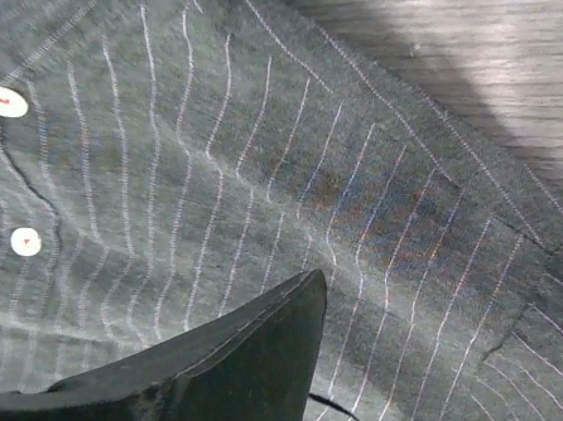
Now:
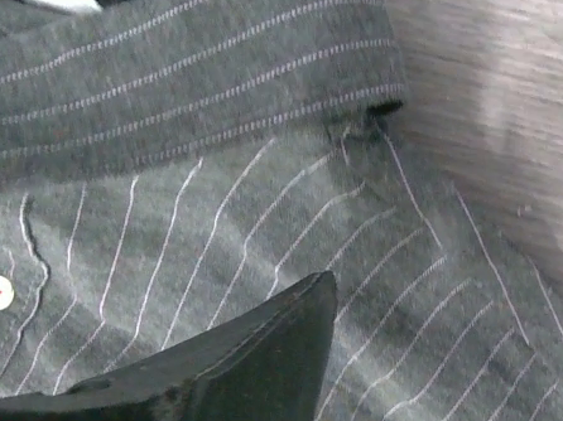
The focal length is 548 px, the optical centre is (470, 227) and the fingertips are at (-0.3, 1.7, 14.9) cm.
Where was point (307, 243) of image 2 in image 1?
[226, 124]
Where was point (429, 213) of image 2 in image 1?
[300, 53]
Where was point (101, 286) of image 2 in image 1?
[85, 208]
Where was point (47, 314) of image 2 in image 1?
[65, 252]
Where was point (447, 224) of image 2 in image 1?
[323, 63]
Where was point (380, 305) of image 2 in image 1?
[304, 170]
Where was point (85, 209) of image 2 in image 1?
[48, 134]
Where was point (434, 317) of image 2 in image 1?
[357, 172]
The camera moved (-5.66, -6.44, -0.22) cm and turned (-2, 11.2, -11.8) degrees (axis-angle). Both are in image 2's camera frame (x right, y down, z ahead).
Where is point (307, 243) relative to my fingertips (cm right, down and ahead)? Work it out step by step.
Match in image 1: (226, 124)
Lens distortion: small
With the camera's turn undone = (226, 124) rotated by (2, -11.2, 11.8) degrees = (114, 26)
Shift in y = 26 - 243 = -217 px
Pixels from centre = 26 - 227 = -201 px
Depth = (focal length * move down - pixels from centre * move ahead) / shift = (548 * (-6.44) - (-201) * (-0.22)) / (-217) = (-3529.12 - 44.22) / (-217) = -3573.34 / (-217) = 16.5 cm
Right of the camera = (x - centre x) * depth / focal length = (307 - 470) * 16.5 / 548 = -4.9 cm
Down from the camera = (y - centre y) * depth / focal length = (243 - 227) * 16.5 / 548 = 0.5 cm
From the fingertips = (right, down, depth) - fingertips = (-4.9, 0.5, 16.5) - (-0.3, 1.7, 14.9) = (-4.6, -1.2, 1.6) cm
Between the fingers? no
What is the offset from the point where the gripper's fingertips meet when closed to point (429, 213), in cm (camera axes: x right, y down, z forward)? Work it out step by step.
Match in image 1: (300, 53)
Lens distortion: small
With the camera's turn undone = (300, 53) rotated by (2, -11.2, 11.8) degrees = (218, -29)
Shift in y = -29 - 213 = -242 px
Pixels from centre = -29 - 227 = -256 px
Depth = (focal length * move down - pixels from centre * move ahead) / shift = (548 * (-6.44) - (-256) * (-0.22)) / (-242) = (-3529.12 - 56.32) / (-242) = -3585.44 / (-242) = 14.8 cm
Right of the camera = (x - centre x) * depth / focal length = (429 - 470) * 14.8 / 548 = -1.1 cm
Down from the camera = (y - centre y) * depth / focal length = (213 - 227) * 14.8 / 548 = -0.4 cm
From the fingertips = (right, down, depth) - fingertips = (-1.1, -0.4, 14.8) - (-0.3, 1.7, 14.9) = (-0.8, -2.1, -0.1) cm
Between the fingers? maybe
